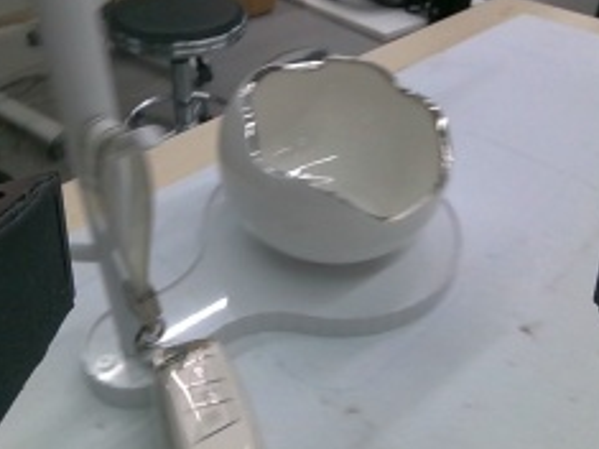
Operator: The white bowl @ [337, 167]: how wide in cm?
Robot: 13.2
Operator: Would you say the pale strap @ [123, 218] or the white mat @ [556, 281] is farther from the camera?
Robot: white mat
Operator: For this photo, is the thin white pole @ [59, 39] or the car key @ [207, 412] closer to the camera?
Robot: thin white pole
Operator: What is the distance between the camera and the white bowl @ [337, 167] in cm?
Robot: 36.6
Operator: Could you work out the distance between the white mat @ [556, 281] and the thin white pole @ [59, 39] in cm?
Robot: 31.4
